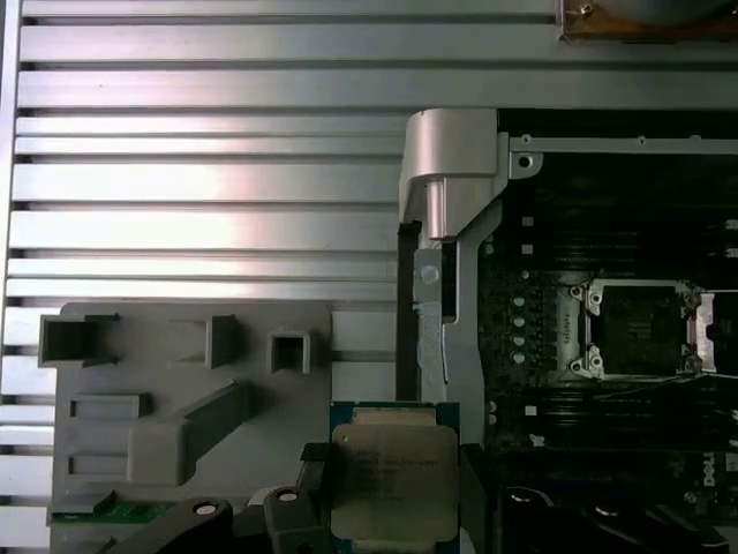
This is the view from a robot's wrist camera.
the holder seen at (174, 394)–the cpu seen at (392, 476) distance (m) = 0.262
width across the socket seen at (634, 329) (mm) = 74
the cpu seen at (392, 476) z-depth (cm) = 15.2
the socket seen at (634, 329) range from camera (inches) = 13.2
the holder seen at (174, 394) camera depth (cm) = 35.8
